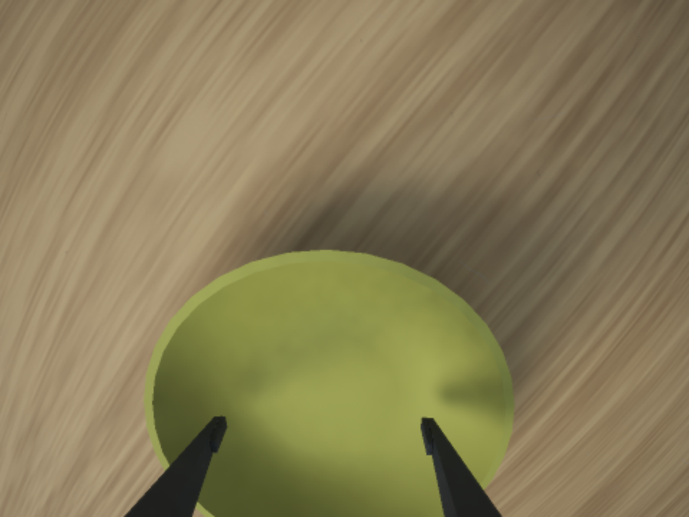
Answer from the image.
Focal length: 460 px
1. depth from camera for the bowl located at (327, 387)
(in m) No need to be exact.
0.16 metres
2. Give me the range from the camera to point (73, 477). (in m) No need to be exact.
0.18 metres
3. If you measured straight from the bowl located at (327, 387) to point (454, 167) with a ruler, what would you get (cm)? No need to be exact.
9 centimetres
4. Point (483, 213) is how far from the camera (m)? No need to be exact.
0.15 metres
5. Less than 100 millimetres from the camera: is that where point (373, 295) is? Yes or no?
no
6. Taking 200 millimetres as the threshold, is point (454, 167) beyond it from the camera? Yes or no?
no
